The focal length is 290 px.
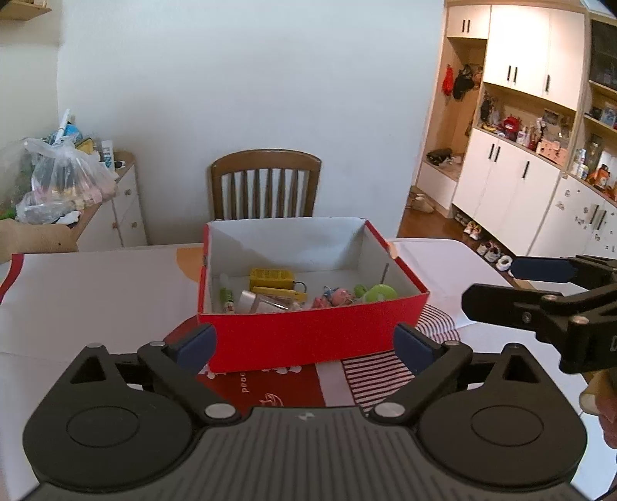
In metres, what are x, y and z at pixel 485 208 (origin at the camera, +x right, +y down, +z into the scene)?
(1.564, -0.424, 2.134)

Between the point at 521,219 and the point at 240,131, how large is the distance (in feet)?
6.815

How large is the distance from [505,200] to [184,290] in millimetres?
2387

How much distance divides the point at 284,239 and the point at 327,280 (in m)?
0.108

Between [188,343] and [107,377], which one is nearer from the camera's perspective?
[107,377]

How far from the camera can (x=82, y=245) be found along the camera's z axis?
20.74 inches

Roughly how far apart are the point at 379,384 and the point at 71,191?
81.3 cm

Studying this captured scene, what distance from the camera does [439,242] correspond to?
26.62 inches

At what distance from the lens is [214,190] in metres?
1.044

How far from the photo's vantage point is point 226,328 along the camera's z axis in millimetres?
282

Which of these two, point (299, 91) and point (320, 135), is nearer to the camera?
point (299, 91)

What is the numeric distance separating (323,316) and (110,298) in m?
0.361

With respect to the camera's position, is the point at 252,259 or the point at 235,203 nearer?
the point at 252,259

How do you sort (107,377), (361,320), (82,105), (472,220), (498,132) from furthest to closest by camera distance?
(472,220)
(498,132)
(82,105)
(361,320)
(107,377)

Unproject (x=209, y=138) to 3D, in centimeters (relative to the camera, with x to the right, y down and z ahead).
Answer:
(-36.8, -46.0, 100.3)

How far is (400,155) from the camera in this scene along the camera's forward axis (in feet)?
4.134

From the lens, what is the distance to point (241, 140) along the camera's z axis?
104.4 centimetres

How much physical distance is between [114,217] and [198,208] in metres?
0.436

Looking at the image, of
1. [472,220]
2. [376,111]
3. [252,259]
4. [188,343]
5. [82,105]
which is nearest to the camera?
[188,343]

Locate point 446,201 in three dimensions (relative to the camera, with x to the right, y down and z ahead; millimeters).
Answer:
(1413, -564, 2620)

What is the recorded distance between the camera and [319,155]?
116.8 cm

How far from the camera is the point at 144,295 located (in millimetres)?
423

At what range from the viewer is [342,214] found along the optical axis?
1.374 metres
